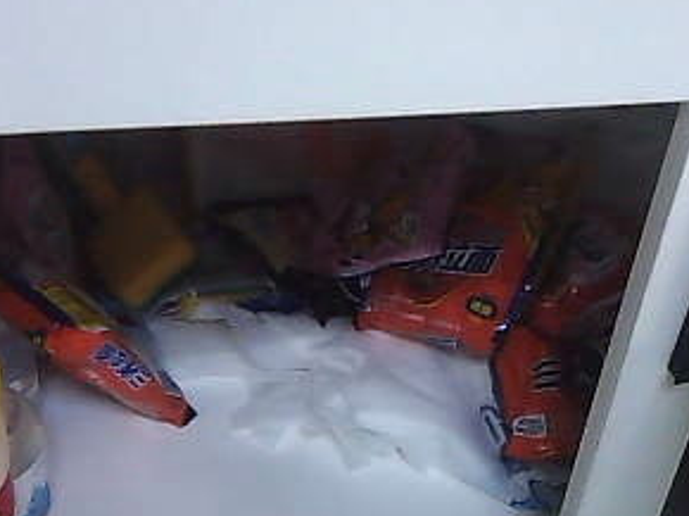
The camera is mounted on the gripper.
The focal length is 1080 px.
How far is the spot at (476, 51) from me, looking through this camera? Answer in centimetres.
About 43.3 centimetres.
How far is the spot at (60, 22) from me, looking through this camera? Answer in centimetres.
About 38.5 centimetres.
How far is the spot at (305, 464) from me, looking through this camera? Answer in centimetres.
About 82.1 centimetres.
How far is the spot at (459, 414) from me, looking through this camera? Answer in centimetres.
About 83.5 centimetres.
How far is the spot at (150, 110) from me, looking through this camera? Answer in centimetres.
About 41.3 centimetres.
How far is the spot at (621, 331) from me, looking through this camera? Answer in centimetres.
About 58.6 centimetres.
